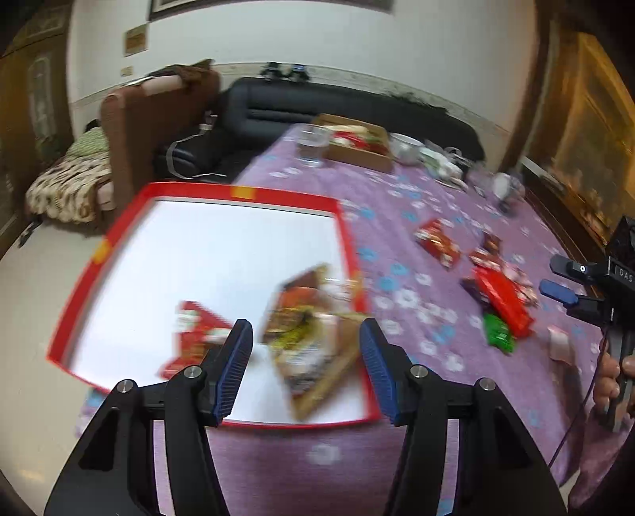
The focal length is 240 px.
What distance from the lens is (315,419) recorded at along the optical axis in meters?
0.145

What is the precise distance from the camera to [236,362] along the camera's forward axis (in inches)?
3.39

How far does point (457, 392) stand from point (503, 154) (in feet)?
6.914

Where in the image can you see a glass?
[313, 145]

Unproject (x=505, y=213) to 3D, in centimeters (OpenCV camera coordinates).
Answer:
(52.9, -12.7, 48.2)

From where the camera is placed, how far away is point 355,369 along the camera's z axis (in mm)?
174

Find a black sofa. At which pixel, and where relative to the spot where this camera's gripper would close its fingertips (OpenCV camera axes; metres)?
[278, 111], offset (-0.169, -0.955, 1.171)

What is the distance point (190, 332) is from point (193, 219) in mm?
166

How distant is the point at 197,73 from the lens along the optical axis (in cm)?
96.1

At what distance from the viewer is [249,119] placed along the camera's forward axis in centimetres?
131.0

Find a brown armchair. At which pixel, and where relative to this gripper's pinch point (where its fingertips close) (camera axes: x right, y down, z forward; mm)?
(151, 119), offset (-744, -716, 730)

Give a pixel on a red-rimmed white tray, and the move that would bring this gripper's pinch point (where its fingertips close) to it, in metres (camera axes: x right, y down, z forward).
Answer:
(245,194), offset (-0.073, -0.117, 0.158)

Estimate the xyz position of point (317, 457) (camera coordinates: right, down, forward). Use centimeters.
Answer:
(0.8, 13.1, 12.5)

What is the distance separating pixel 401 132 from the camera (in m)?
1.299

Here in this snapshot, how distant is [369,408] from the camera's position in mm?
150

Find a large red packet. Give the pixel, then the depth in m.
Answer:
(504, 302), 0.216 m

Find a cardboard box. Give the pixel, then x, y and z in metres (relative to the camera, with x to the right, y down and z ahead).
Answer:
(361, 143), at (0.136, -0.288, 0.541)

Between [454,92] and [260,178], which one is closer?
[260,178]

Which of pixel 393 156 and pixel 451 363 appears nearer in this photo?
pixel 451 363

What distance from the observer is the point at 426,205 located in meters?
0.397

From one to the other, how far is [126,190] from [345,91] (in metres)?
1.392

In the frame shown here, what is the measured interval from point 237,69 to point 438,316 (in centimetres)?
189.6
